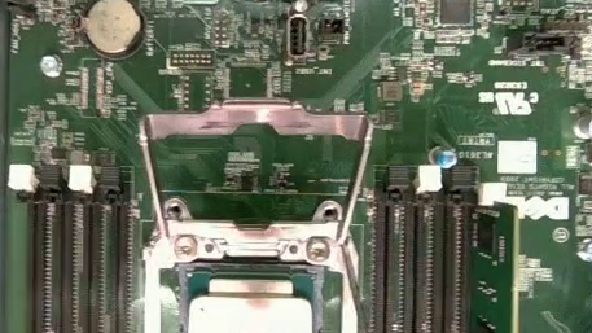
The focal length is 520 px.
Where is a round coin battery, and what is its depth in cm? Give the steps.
Position in the image: (114, 25)
Edges: (92, 45), (132, 5)
Span in the image = √((132 - 92)² + (45 - 5)²) = 57 px
Physical span ≈ 2.0 cm
Distance from the camera = focal length · physical span / span in the image = 520 · 2.0 / 57 = 18.2 cm
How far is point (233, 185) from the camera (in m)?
0.185
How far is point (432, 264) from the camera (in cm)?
17.9
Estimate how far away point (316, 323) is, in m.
0.180
